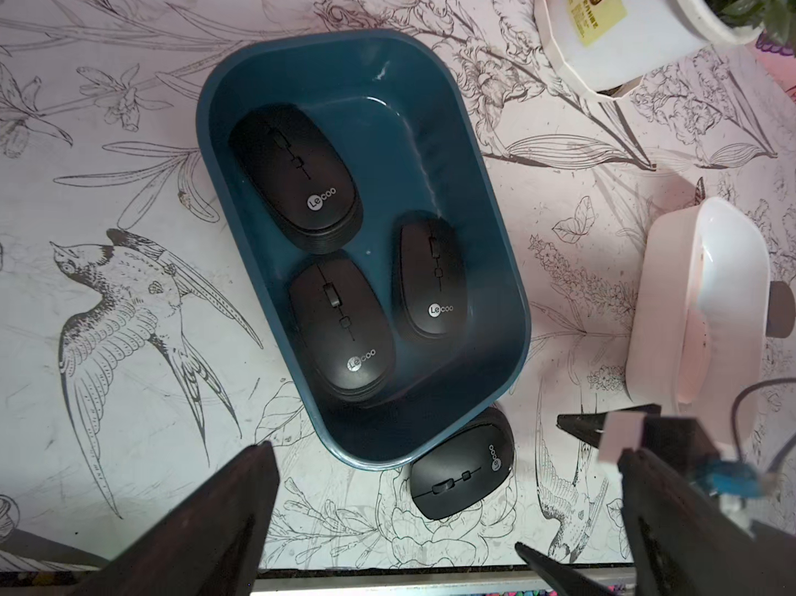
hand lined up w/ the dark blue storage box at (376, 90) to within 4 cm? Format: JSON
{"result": false}
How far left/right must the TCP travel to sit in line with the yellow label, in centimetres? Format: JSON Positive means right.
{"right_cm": 13.1}
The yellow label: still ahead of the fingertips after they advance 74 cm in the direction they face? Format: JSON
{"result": false}
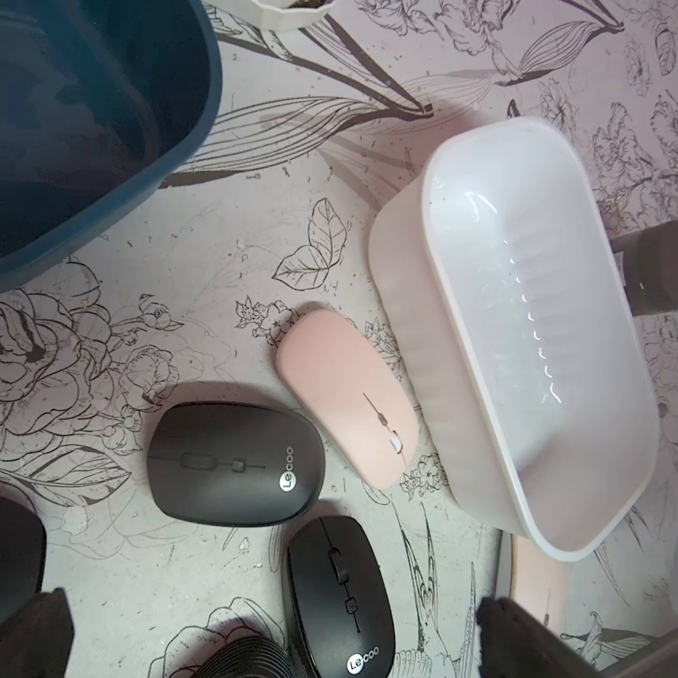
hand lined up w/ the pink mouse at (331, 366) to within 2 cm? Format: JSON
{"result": false}
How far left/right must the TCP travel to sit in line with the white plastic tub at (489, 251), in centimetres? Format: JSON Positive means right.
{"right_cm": 16.8}
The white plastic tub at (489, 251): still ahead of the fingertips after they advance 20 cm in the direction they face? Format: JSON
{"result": true}
